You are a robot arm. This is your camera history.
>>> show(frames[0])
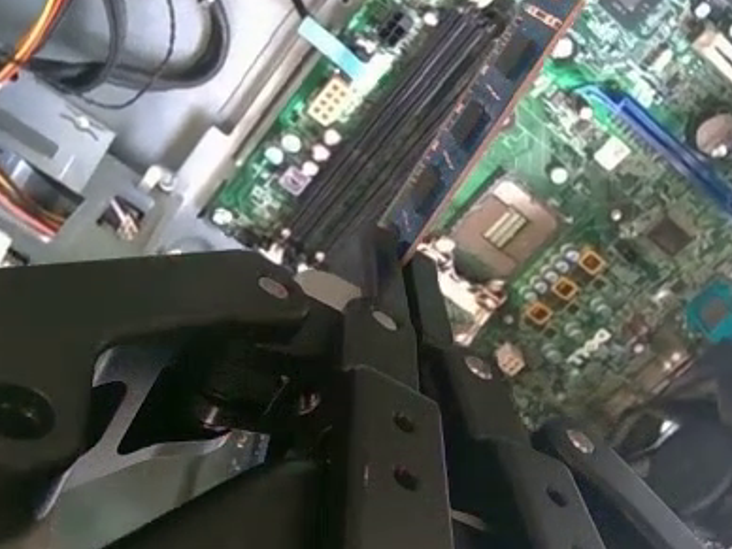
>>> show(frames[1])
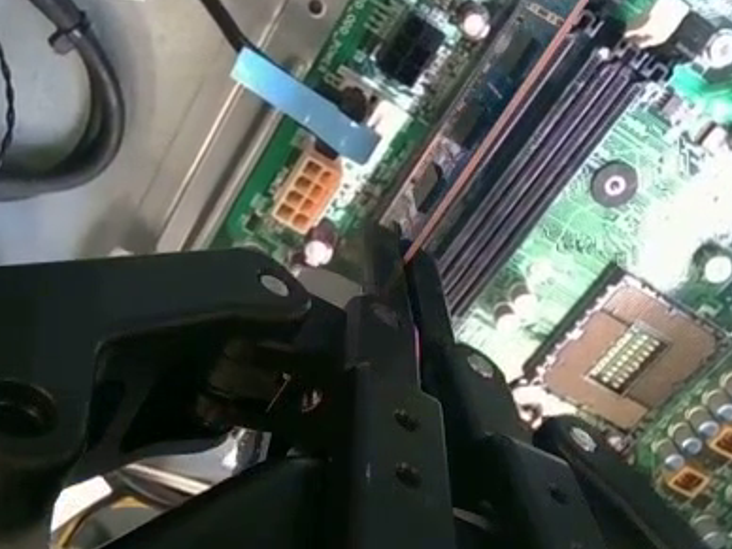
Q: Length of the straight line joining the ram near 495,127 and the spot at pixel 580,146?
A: around 22 mm
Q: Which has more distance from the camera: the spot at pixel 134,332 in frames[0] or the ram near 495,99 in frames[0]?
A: the ram near 495,99 in frames[0]
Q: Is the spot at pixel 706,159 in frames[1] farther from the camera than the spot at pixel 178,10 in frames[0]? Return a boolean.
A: false
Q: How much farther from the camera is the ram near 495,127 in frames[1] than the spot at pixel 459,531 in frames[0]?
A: 90 mm
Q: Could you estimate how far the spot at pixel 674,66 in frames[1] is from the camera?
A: around 165 mm
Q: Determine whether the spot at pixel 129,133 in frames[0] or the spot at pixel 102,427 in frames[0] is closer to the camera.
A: the spot at pixel 102,427 in frames[0]
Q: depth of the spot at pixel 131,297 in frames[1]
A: around 92 mm
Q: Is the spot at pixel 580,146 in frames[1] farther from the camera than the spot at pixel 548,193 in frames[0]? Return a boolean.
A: false
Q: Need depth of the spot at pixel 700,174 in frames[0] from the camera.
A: around 345 mm
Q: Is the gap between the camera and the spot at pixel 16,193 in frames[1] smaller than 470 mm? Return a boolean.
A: true
